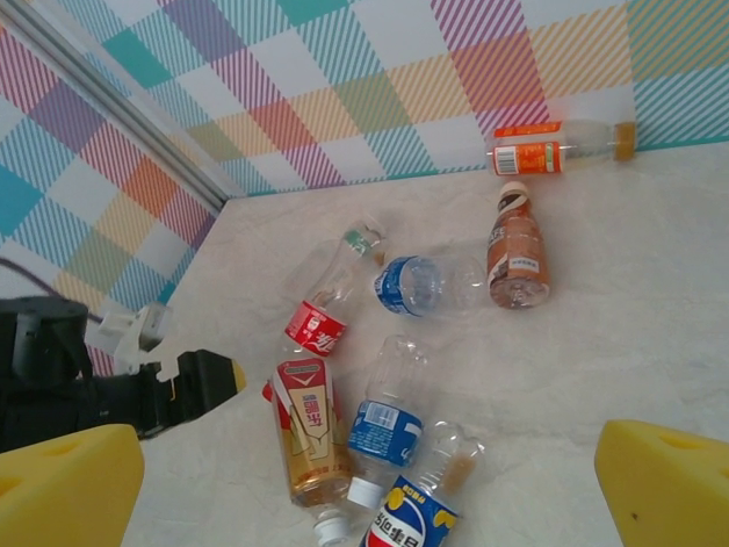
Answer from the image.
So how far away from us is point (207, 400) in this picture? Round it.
0.41 metres.
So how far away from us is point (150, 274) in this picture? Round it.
0.87 metres.
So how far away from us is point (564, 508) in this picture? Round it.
0.36 metres.
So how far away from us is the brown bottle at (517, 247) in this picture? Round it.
0.45 metres.
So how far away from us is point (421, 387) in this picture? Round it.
0.49 metres.
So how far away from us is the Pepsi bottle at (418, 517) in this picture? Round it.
0.36 metres.
